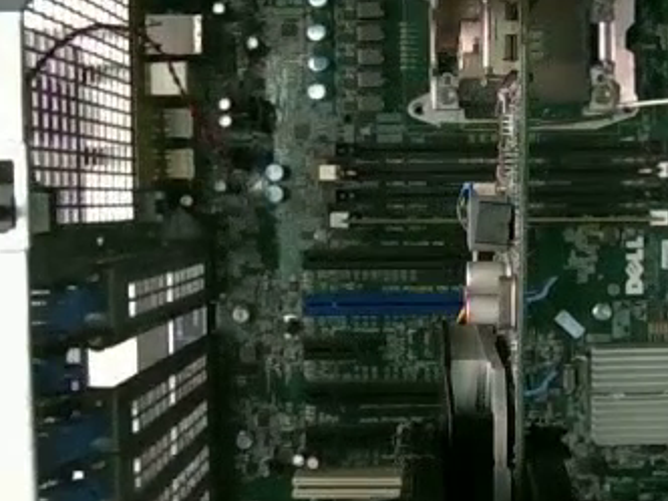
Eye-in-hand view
**Is the point at [159, 411] further back in the scene than the point at [250, 29]? (yes/no)**
no

**Is the point at [218, 387] further back in the scene than the point at [41, 274]? (yes/no)**
yes

**Is the point at [574, 318] further back in the scene than the point at [81, 254]? (yes/no)**
yes

**Estimate the camera's range to the point at [41, 435]. (in centimetres)**
26.3

**how far between the point at [218, 387] and the point at [574, 318]
(in centimetres)**
16.8

